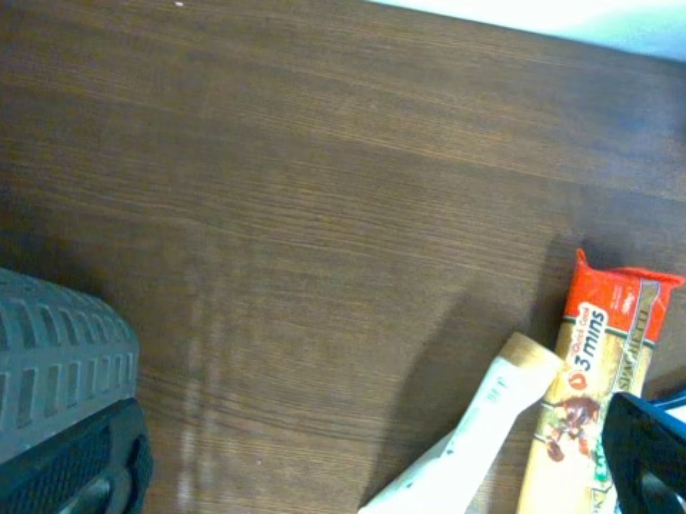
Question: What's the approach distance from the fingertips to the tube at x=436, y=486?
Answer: 0.186 metres

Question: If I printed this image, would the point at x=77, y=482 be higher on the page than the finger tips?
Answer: no

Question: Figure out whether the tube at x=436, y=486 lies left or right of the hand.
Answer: right

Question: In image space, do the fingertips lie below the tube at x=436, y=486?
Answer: no

